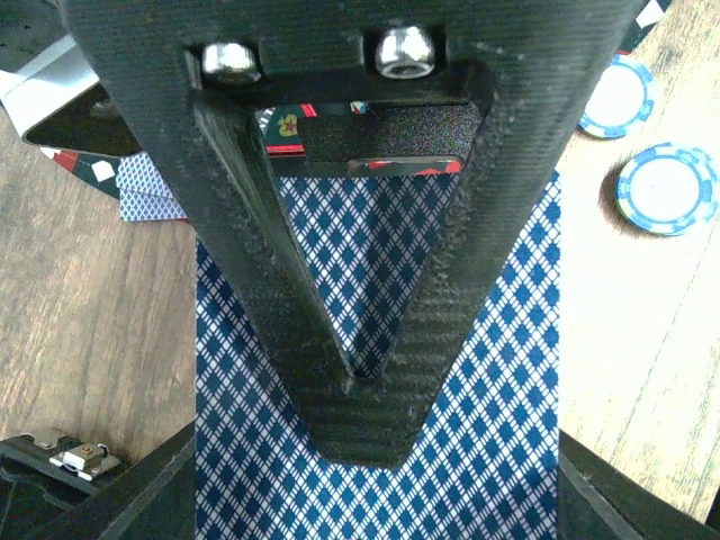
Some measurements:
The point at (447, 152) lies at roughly 12.3 centimetres from the camera.
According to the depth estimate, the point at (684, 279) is 20.6 centimetres from the camera.
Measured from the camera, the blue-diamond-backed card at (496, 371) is 6.8 centimetres away.
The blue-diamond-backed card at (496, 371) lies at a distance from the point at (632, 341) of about 17.8 centimetres.
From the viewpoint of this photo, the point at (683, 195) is 19.7 centimetres away.
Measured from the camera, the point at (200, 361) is 7.1 centimetres away.
